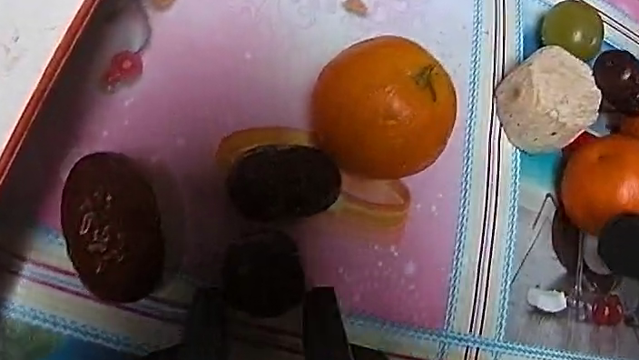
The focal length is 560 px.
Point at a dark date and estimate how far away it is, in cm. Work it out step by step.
Location: (262, 274)
Endpoints: (222, 282), (303, 268)
Size in pixels = sqrt((303 - 222)^2 + (282 - 268)^2) = 82 px
Physical size ≈ 1.9 cm
Distance from the camera = focal length * physical size / size in pixels = 560 * 1.9 / 82 = 13.0 cm
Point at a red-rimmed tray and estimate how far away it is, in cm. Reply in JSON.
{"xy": [18, 4], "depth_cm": 13.3}
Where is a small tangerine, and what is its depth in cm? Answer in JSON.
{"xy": [609, 183], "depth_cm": 14.7}
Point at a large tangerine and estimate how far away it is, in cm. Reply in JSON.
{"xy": [382, 107], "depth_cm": 12.6}
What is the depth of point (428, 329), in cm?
14.3
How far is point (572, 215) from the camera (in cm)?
16.1
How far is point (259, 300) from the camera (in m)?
0.123
